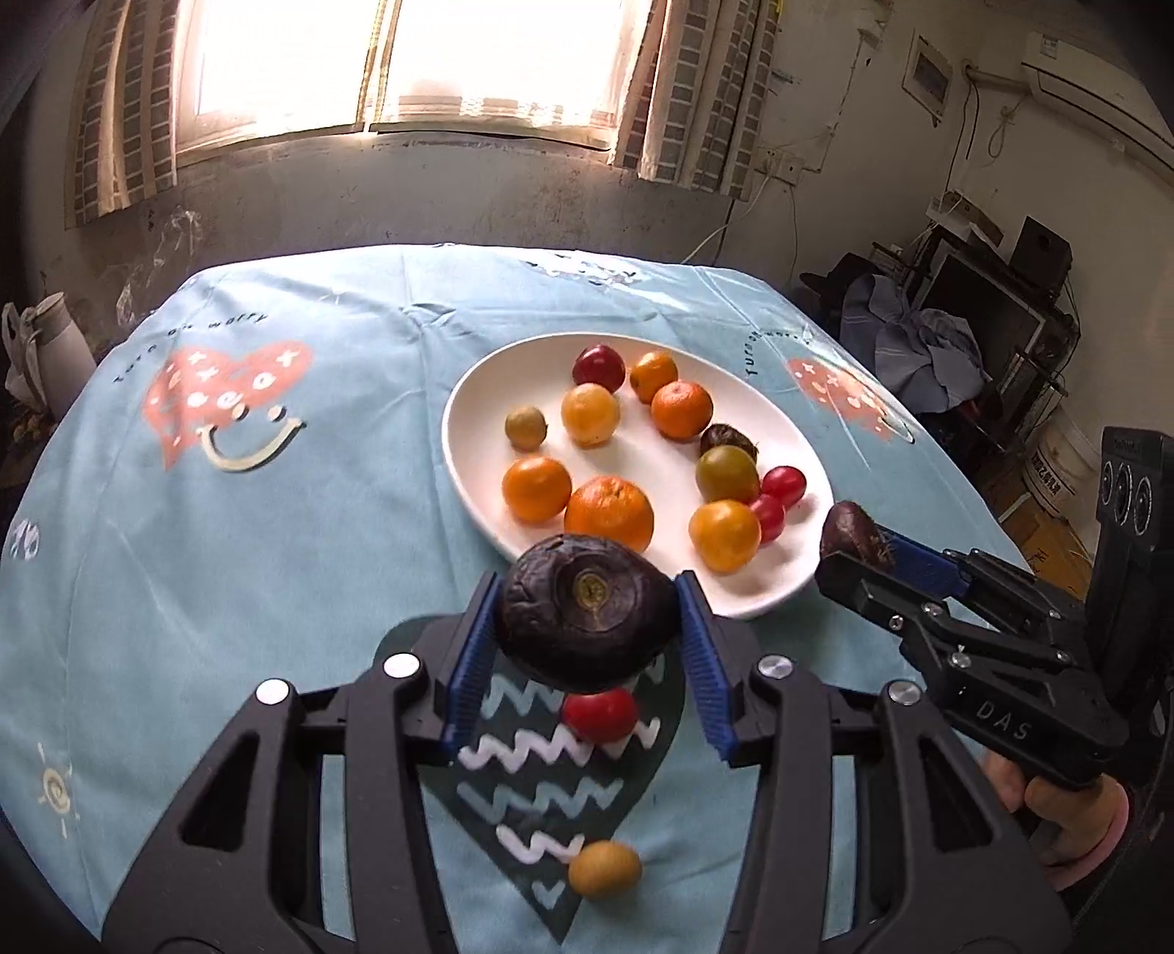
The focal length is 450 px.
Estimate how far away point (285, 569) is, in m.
0.19
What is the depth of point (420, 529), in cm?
22.8
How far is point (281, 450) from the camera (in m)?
0.23
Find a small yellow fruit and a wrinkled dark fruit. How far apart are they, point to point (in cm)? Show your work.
Small yellow fruit: pixel (523, 422), depth: about 27.4 cm
Wrinkled dark fruit: pixel (585, 610), depth: about 10.3 cm
Difference in the image plane: about 7.2 cm
Depth difference = 27.4 - 10.3 = 17.1 cm
Distance = sqrt(difference in the image plane^2 + depth difference^2) = sqrt(7.2^2 + 17.1^2) = 18.6 cm
